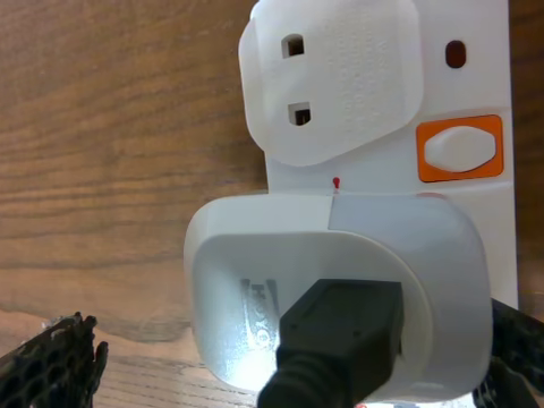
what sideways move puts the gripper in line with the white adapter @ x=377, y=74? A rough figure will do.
right by 0.03 metres
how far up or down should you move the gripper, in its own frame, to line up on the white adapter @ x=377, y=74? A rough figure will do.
up by 0.06 metres
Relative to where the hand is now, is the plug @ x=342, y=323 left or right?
right
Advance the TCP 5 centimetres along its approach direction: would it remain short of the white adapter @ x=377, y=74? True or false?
false
